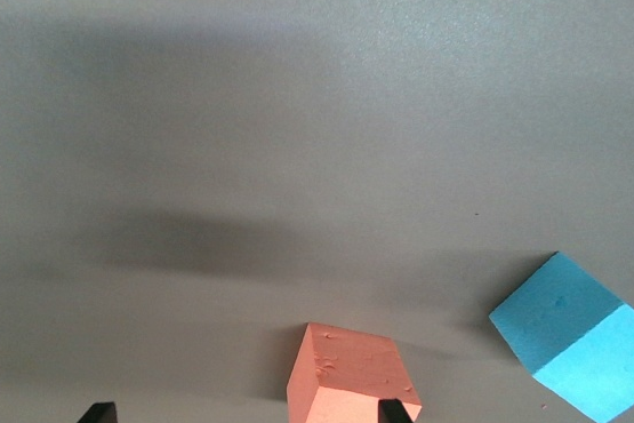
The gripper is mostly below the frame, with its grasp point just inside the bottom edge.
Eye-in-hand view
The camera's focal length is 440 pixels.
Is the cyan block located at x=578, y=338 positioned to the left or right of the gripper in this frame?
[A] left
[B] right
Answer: [B] right
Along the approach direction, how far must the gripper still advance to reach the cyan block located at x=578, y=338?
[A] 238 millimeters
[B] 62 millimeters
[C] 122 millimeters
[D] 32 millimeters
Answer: [B] 62 millimeters
